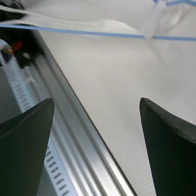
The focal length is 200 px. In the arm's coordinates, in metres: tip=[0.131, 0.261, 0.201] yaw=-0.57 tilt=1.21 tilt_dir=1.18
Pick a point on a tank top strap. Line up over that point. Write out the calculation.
Tank top strap: pixel (153, 20)
Where the gripper would land: (148, 122)
Gap right in the picture: about 0.025 m
Gap up in the picture: about 0.175 m
Picture right, in the arm's axes = (cos(yaw), sin(yaw)) = (cos(-0.57), sin(-0.57)) = (0.842, -0.540)
Picture up, in the arm's axes = (-sin(yaw), cos(yaw)) = (0.540, 0.842)
Move = gap right * picture right + gap up * picture up = 0.025 * (0.842, -0.540) + 0.175 * (0.540, 0.842) = (0.116, 0.134) m
Goal = tip + move = (0.131, 0.261) + (0.116, 0.134) = (0.247, 0.395) m
Distance to move = sqrt(0.116^2 + 0.134^2) = 0.177 m
Lined up before moving (within 0.02 m)? 0.177 >= 0.02, so no
